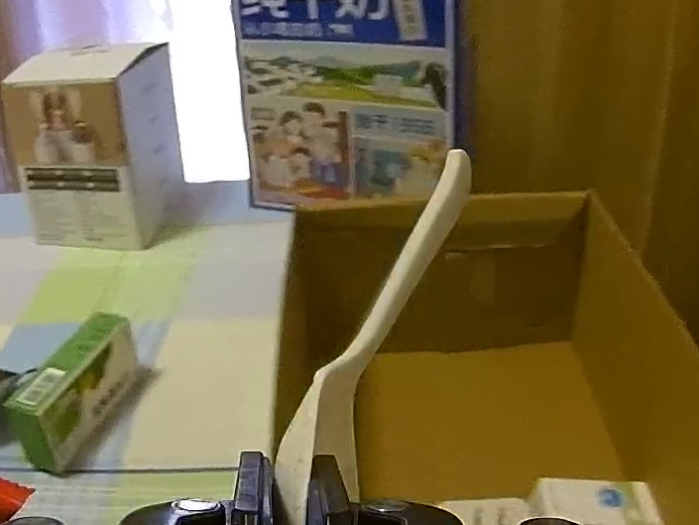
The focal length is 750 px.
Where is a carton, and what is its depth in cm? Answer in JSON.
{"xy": [90, 116], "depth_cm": 67.3}
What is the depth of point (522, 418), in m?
0.493
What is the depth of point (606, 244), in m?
0.460
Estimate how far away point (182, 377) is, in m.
0.571
